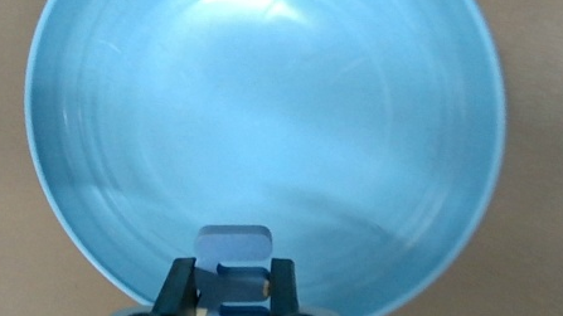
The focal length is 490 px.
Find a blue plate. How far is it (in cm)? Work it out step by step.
Position in the image: (260, 53)
Opposite edges: (28, 66), (504, 124)
Apparent span = sqrt((504 - 28)^2 + (124 - 66)^2) = 480 px
Physical span: about 19.6 cm
Distance from the camera = focal length * physical span / apparent span = 490 * 19.6 / 480 = 20.0 cm
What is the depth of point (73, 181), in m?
0.230
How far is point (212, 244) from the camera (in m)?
0.148
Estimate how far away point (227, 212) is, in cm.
23.6
